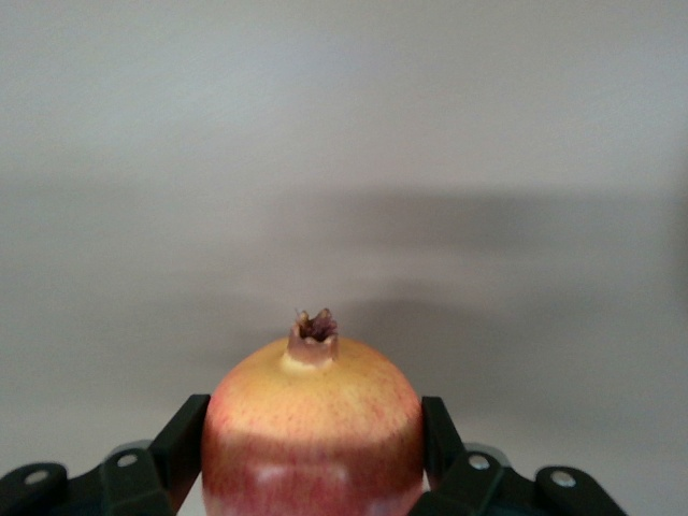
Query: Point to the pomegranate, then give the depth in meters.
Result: 313,431, 0.111 metres
